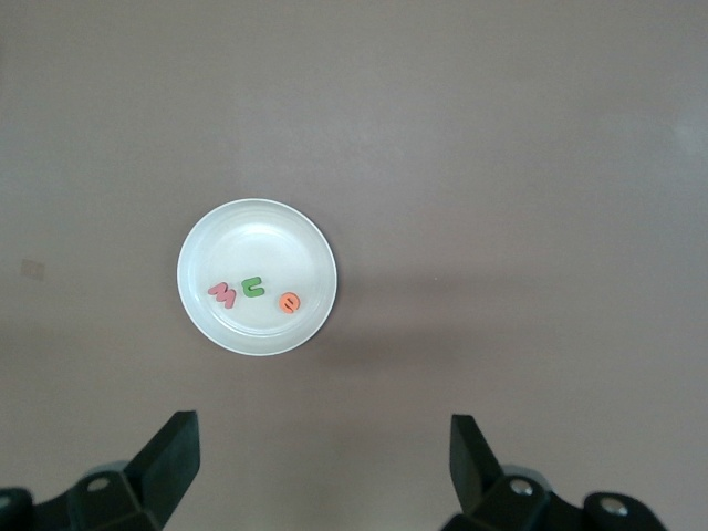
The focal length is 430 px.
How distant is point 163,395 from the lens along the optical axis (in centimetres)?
58.1

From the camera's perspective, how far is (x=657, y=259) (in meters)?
0.547

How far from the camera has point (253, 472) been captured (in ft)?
1.954

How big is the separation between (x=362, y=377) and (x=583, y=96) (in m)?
0.451

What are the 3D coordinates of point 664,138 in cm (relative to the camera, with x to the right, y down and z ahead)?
(38.1, -15.9, 52.5)

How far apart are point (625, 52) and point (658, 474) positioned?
1.829ft

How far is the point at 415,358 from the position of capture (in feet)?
1.867

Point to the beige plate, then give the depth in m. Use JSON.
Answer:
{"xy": [261, 228], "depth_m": 0.542}

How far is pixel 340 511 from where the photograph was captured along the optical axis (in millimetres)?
602

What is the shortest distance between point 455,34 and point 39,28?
0.500 metres

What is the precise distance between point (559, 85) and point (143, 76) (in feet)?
1.666

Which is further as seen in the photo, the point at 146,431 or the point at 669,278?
the point at 146,431

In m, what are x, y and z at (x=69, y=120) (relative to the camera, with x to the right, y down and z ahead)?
(-0.358, -0.183, 0.528)

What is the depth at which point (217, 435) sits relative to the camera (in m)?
0.588

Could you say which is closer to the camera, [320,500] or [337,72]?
[337,72]

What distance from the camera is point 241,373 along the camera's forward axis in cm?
57.5

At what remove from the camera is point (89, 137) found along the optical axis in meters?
0.531

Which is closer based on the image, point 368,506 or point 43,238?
point 43,238
